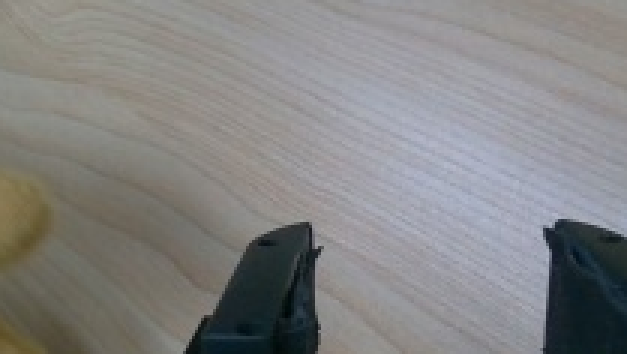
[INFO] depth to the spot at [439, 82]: 0.207 metres
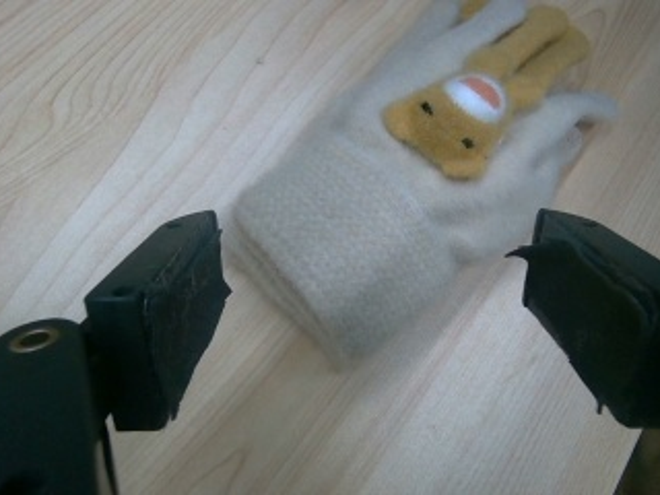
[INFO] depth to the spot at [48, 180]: 0.184 metres
